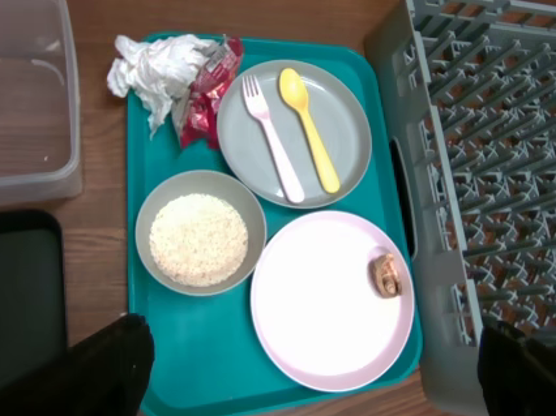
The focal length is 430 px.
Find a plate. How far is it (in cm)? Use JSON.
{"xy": [332, 329], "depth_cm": 45.6}
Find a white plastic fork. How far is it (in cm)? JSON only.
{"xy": [253, 95], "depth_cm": 49.7}
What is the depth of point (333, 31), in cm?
58.2
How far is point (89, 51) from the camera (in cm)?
46.5
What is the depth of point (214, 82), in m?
0.450
